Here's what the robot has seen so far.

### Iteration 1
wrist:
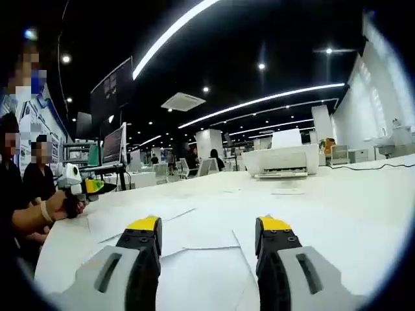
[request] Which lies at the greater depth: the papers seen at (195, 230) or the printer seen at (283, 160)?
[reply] The printer.
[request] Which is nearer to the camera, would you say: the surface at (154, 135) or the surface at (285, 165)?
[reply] The surface at (285, 165).
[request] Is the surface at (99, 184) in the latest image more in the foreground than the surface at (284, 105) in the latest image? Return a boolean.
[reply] True
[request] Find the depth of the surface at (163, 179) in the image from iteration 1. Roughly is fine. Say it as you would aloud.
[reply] Two hundred ninety-two centimetres.

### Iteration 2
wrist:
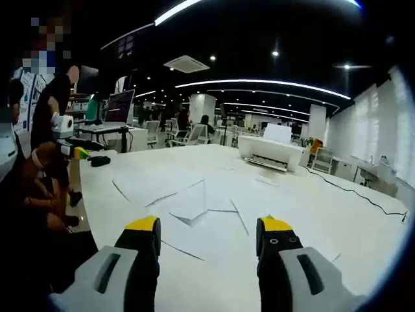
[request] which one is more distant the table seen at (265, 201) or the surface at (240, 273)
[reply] The table seen at (265, 201).
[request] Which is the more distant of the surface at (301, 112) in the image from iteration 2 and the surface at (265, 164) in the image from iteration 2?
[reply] The surface at (301, 112) in the image from iteration 2.
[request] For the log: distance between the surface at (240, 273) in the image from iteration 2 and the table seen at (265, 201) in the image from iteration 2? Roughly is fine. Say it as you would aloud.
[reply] Twenty-six centimetres.
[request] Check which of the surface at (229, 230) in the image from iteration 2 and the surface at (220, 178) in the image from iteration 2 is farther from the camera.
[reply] The surface at (220, 178) in the image from iteration 2.
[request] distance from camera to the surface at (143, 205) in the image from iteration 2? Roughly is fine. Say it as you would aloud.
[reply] Twenty-nine centimetres.
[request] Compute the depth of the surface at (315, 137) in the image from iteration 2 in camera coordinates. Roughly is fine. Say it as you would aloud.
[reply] Three hundred ninety-seven centimetres.
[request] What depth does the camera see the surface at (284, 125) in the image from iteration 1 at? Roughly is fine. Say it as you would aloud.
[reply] Four hundred ninety-six centimetres.
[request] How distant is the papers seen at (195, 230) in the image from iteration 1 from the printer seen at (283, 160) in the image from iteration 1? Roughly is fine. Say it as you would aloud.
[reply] Fifty-nine centimetres.
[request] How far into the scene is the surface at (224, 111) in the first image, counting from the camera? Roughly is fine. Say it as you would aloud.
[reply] Four hundred forty-nine centimetres.
